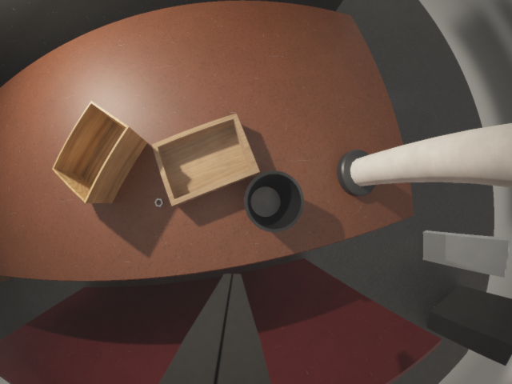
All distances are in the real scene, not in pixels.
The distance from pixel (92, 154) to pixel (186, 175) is 19.7 centimetres.
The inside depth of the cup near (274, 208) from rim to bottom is 6.2 centimetres.
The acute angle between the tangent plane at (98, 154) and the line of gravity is 90 degrees.
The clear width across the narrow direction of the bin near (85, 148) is 9.1 centimetres.
